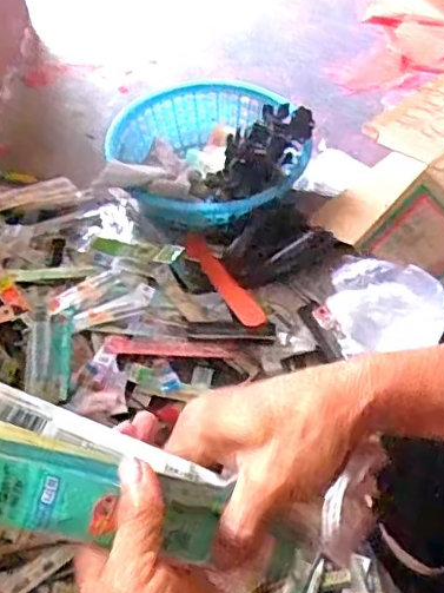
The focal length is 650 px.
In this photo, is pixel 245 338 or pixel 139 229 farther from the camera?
pixel 139 229

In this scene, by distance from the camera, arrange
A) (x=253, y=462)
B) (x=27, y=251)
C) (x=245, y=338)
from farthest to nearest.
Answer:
(x=27, y=251) > (x=245, y=338) > (x=253, y=462)

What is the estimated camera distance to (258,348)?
0.887m

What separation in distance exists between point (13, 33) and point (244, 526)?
1.309m

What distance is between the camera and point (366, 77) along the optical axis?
1318 millimetres

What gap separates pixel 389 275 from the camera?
2.827 ft

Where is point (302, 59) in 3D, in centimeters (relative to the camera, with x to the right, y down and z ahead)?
(16.6, -48.9, 135.2)

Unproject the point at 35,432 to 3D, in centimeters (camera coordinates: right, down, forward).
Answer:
(-8.3, 6.0, 29.2)

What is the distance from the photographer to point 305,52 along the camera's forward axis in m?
1.378

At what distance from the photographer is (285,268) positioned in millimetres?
923

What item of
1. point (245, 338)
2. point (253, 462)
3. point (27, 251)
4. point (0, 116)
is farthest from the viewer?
point (0, 116)

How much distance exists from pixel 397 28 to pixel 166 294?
0.842 meters

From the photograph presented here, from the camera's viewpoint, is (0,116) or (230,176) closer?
(230,176)

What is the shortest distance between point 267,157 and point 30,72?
0.665m

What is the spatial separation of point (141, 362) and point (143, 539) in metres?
0.608

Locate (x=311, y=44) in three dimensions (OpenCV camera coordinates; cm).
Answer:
(19.1, -53.7, 139.1)

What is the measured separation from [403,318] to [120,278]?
1.300ft

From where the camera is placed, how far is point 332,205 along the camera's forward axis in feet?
3.395

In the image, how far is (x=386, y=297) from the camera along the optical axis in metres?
0.863

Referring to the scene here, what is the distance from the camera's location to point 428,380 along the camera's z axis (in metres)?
0.310

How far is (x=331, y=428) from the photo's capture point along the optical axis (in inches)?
11.69

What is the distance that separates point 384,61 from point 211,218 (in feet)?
1.925
